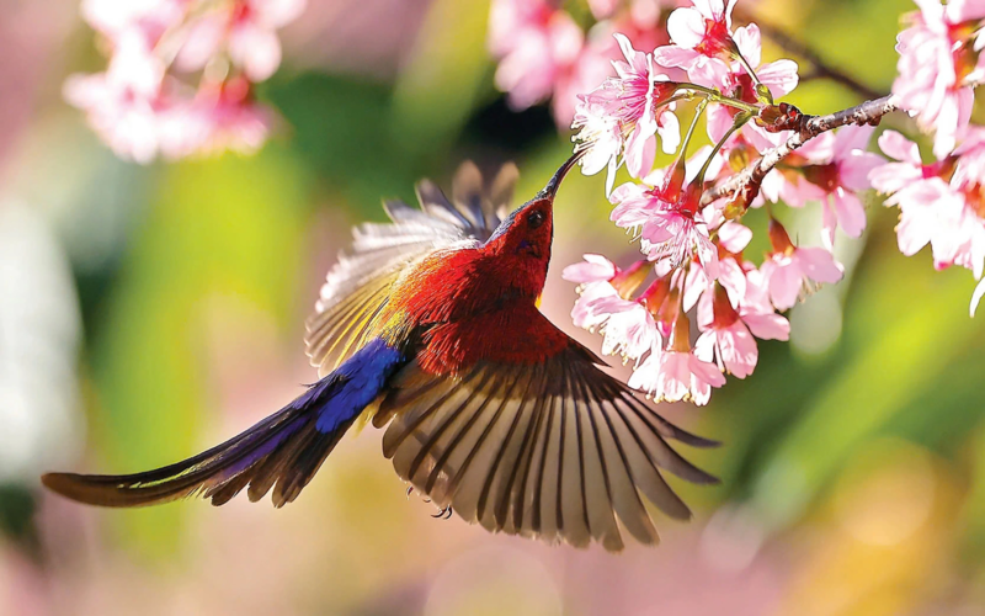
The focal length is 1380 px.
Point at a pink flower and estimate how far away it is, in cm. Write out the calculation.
Position in the image: (627, 117)
Edge pixels: (606, 190), (648, 54)
Apparent size = sqrt((648 - 606)^2 + (190 - 54)^2) = 142 px
Real size ≈ 2.3 cm
Distance from the camera = focal length * real size / apparent size = 1380 * 2.3 / 142 = 22.4 cm
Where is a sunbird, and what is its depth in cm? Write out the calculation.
Position in the image: (451, 386)
Edge pixels: (42, 479), (707, 440)
Apparent size = sqrt((707 - 42)^2 + (479 - 440)^2) = 666 px
Real size ≈ 13.5 cm
Distance from the camera = focal length * real size / apparent size = 1380 * 13.5 / 666 = 28.0 cm
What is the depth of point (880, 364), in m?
0.37
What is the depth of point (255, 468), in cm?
26.0
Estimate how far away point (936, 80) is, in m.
0.20
